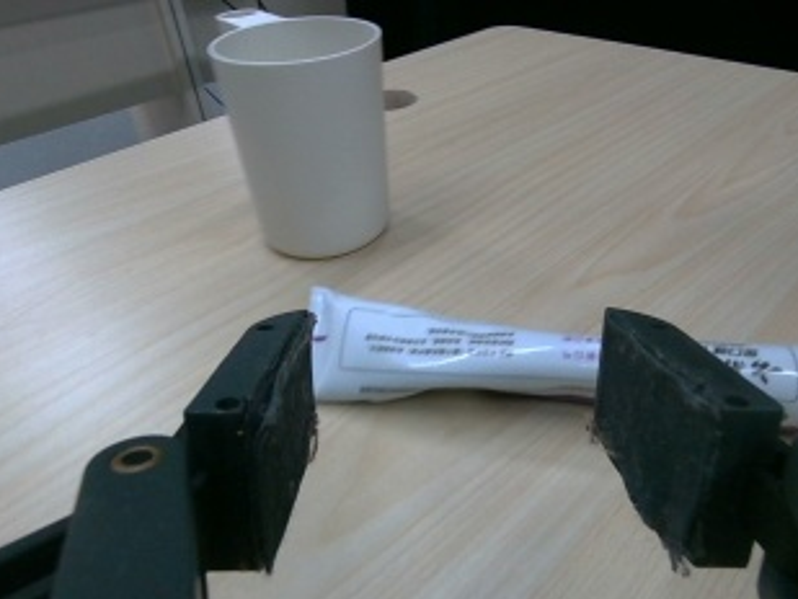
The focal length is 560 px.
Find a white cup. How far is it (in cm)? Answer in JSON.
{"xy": [306, 130], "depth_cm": 23.5}
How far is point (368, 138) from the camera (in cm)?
25.4
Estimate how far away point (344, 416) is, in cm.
20.3
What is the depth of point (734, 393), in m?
0.070
